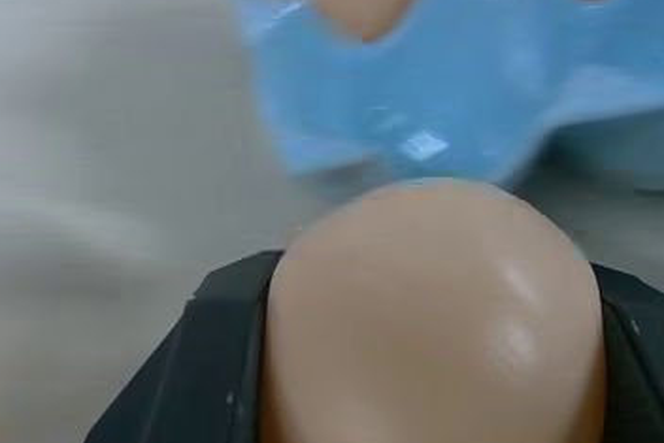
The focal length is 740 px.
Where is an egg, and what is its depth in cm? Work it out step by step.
Pixel: (434, 360)
Endpoints: (263, 387), (604, 387)
Apparent size = 604 - 263 = 341 px
Actual size ~ 3.5 cm
Depth = focal length * actual size / apparent size = 740 * 3.5 / 341 = 7.6 cm
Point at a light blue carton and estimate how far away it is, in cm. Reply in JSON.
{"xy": [431, 87], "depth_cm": 13.4}
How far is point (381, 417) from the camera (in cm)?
7.0
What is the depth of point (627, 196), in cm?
13.6
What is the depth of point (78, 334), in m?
0.110
